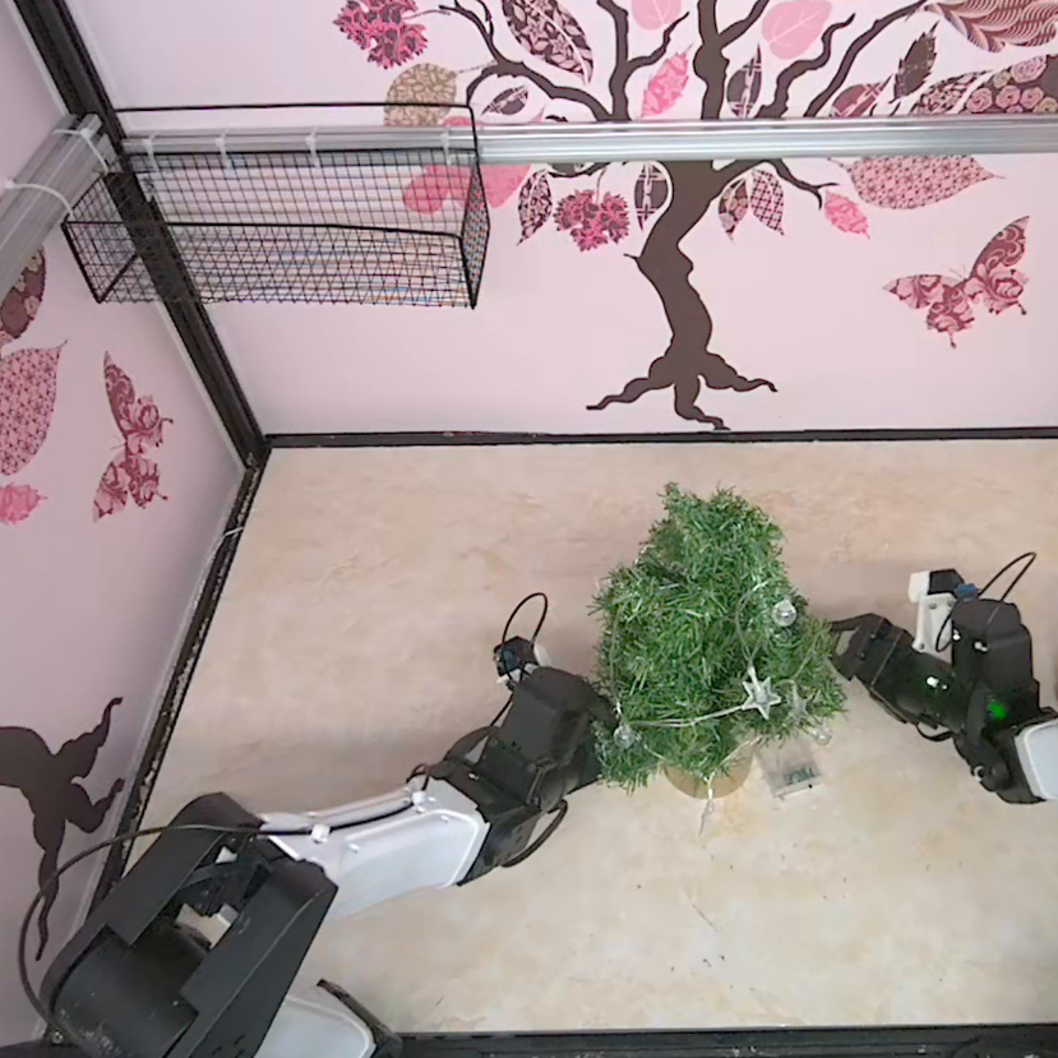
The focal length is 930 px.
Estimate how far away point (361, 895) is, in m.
0.537
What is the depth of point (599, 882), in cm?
87.0
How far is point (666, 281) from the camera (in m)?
1.121
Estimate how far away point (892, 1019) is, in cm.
79.4
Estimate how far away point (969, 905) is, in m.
0.862
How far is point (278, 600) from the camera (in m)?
1.092
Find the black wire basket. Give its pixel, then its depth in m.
(409, 230), 0.817 m
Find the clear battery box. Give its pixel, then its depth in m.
(795, 770), 0.930 m
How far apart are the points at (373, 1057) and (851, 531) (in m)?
0.759
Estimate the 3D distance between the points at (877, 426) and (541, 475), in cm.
46.4
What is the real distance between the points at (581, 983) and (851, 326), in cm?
81.1
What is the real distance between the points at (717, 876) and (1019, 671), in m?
0.338
